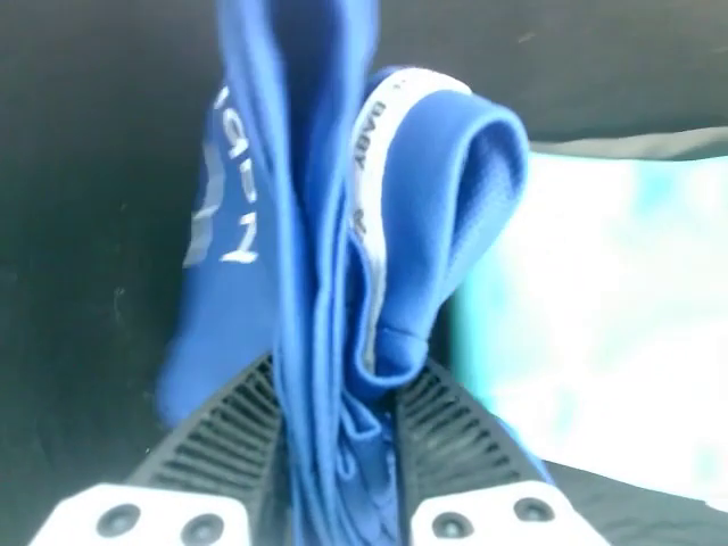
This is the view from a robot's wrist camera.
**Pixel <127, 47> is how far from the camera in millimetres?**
252 millimeters.

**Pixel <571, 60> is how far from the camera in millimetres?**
249 millimeters.

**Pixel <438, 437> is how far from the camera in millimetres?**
97 millimeters.

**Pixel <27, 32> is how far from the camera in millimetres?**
252 millimeters.

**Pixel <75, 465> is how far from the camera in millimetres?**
241 millimeters.

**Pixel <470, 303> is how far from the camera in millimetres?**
225 millimeters.

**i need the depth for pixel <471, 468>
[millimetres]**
90 millimeters.

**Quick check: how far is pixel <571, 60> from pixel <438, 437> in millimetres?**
219 millimeters.

